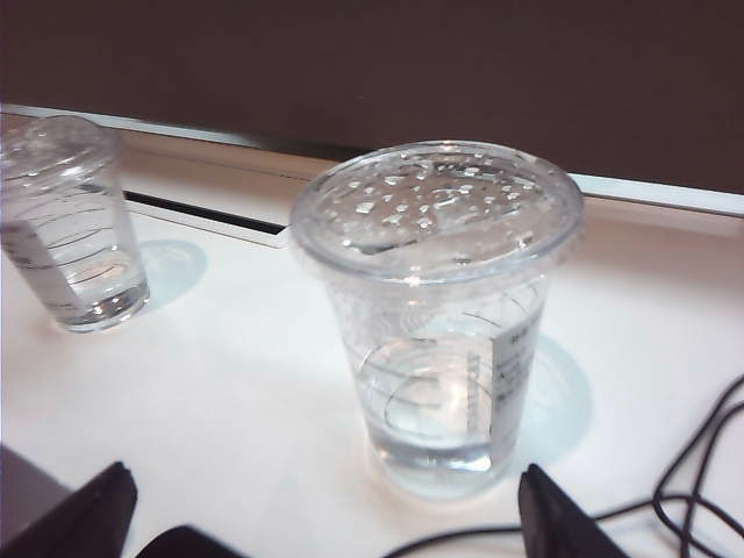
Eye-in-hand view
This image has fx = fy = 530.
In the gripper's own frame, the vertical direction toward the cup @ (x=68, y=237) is down.
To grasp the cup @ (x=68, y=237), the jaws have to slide left.
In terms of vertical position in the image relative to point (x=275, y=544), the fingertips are further up.
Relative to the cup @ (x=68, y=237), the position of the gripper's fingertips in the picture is lower.
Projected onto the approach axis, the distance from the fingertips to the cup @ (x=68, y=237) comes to 20.0 cm.
